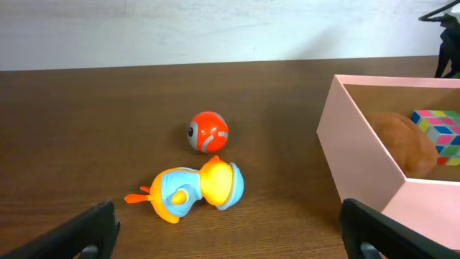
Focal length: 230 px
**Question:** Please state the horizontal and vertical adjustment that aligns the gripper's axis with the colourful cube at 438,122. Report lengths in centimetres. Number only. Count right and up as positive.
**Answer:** 28.0, -5.5

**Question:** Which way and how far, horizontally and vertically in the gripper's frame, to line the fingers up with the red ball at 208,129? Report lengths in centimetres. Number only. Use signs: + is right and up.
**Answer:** -2.9, -6.4

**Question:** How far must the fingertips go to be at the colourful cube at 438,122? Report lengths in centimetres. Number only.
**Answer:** 35.6

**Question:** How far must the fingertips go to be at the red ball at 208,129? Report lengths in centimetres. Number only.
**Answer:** 22.0

